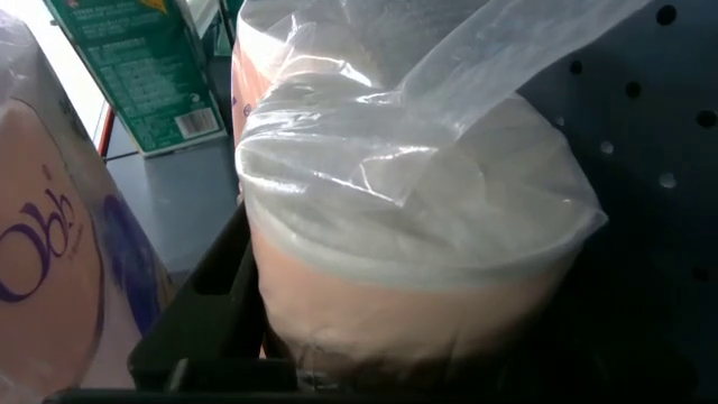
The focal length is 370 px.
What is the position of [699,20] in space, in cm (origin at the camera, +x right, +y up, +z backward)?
(10.9, 5.8, -11.6)

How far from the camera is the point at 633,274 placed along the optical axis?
161mm

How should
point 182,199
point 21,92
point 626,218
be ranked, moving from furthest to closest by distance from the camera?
point 182,199, point 626,218, point 21,92

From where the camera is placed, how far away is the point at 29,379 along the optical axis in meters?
0.105

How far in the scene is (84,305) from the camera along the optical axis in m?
0.125

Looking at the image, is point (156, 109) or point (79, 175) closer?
point (79, 175)

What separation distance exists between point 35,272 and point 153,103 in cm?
34.3

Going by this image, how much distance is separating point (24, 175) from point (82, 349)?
0.197ft

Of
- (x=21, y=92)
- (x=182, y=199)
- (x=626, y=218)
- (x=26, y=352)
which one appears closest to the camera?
(x=26, y=352)

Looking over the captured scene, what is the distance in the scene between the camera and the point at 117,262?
156mm

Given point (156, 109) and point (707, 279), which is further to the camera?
point (156, 109)

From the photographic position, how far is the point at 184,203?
35.1 centimetres

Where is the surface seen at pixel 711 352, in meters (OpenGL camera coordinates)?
(0.139, -0.060, -0.141)

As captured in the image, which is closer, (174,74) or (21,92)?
(21,92)

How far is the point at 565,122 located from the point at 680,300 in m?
0.088

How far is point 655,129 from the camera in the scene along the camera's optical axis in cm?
13.7

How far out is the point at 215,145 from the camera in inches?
16.80

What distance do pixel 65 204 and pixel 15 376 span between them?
0.181 feet

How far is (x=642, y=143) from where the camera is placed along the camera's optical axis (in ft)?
0.470

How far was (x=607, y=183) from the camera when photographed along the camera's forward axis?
0.162 meters

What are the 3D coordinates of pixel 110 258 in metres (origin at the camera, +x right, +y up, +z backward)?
(-0.104, -0.024, -0.151)

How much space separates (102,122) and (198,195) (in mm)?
229

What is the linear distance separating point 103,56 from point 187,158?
0.124 meters
